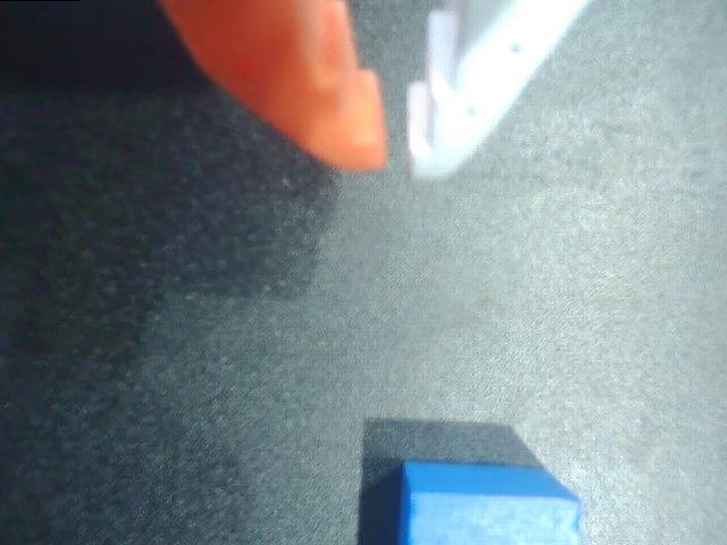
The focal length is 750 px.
**Question:** Compute the depth of pixel (623, 368) in camera coordinates.
(A) 0.159 metres
(B) 0.084 metres
(C) 0.301 metres
**Answer:** (A) 0.159 metres

**Question:** What's the distance to pixel (94, 83) from the camera position?
(A) 0.069 metres
(B) 0.033 metres
(C) 0.148 metres
**Answer:** (C) 0.148 metres

**Question:** What depth would a depth sensor at the camera report for pixel (618, 412)?
(A) 0.278 metres
(B) 0.159 metres
(C) 0.091 metres
(D) 0.052 metres
**Answer:** (B) 0.159 metres

**Question:** Estimate, in the real 3D scene, the distance from pixel (642, 436) to pixel (623, 368).
**Answer:** 0.016 metres

**Question:** Range to pixel (642, 436)?
(A) 0.337 metres
(B) 0.160 metres
**Answer:** (B) 0.160 metres

**Question:** Please report the distance between the lens and pixel (690, 58).
(A) 0.073 metres
(B) 0.108 metres
(C) 0.160 metres
**Answer:** (C) 0.160 metres

**Question:** What depth would a depth sensor at the camera report for pixel (570, 275)?
(A) 0.050 metres
(B) 0.089 metres
(C) 0.028 metres
(D) 0.157 metres
**Answer:** (D) 0.157 metres

